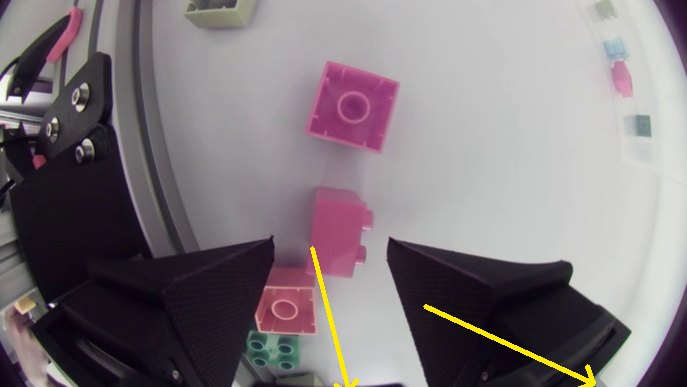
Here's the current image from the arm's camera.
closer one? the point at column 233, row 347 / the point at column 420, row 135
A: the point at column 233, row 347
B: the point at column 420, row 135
A
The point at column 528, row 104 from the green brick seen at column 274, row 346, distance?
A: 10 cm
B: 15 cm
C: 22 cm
C
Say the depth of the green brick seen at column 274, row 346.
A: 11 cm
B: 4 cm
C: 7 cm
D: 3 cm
A
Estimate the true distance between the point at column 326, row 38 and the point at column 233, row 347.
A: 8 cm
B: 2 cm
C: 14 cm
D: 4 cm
C
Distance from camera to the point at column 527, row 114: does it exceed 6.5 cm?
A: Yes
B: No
A
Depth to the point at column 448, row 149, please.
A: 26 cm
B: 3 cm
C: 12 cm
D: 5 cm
C
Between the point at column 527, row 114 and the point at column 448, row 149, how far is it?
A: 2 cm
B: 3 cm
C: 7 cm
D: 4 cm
C
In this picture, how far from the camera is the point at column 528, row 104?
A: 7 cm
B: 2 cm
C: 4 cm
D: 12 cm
D
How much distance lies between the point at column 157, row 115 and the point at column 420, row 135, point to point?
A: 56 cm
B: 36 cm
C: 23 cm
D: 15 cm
D
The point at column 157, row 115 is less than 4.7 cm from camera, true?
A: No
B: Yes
A
